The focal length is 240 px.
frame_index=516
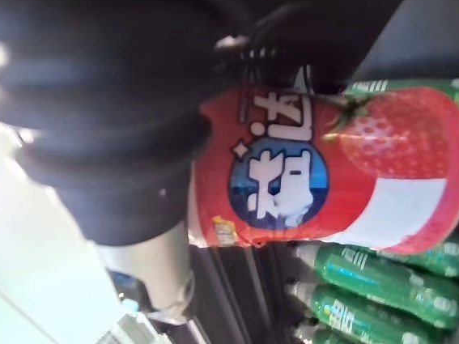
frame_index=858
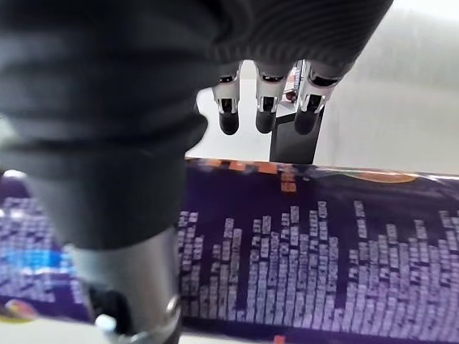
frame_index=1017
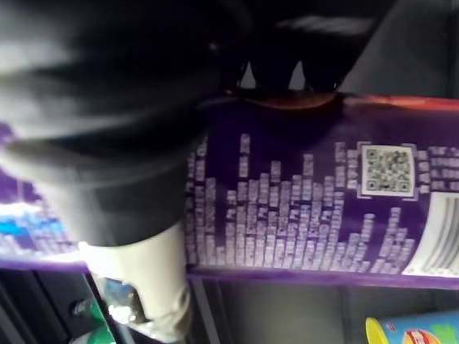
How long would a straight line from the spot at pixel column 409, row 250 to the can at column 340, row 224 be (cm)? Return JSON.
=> {"result_cm": 2.5}
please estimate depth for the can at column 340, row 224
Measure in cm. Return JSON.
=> {"result_cm": 7.2}
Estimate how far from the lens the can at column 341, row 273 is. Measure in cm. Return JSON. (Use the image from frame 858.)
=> {"result_cm": 7.8}
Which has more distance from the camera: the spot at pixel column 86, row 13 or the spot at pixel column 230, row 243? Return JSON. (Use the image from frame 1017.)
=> {"result": "spot at pixel column 230, row 243"}
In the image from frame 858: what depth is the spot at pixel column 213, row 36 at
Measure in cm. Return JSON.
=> {"result_cm": 5.6}
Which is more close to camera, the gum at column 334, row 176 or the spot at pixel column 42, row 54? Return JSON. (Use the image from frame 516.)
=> {"result": "spot at pixel column 42, row 54"}
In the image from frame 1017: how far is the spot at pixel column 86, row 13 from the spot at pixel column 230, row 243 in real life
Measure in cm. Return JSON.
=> {"result_cm": 6.4}
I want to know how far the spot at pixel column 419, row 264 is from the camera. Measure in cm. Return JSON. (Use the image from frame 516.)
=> {"result_cm": 28.2}
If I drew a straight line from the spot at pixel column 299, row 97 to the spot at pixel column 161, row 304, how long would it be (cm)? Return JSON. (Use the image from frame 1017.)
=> {"result_cm": 7.8}
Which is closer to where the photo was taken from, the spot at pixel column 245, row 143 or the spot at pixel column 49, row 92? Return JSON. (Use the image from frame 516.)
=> {"result": "spot at pixel column 49, row 92"}
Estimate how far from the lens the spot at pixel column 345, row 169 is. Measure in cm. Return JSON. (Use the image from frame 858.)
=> {"result_cm": 9.1}
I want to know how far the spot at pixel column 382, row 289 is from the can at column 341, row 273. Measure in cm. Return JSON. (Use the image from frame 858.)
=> {"result_cm": 1.3}
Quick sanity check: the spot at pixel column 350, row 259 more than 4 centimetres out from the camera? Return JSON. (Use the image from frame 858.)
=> {"result": true}
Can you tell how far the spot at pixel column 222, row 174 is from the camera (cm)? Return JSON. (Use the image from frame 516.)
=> {"result_cm": 7.4}
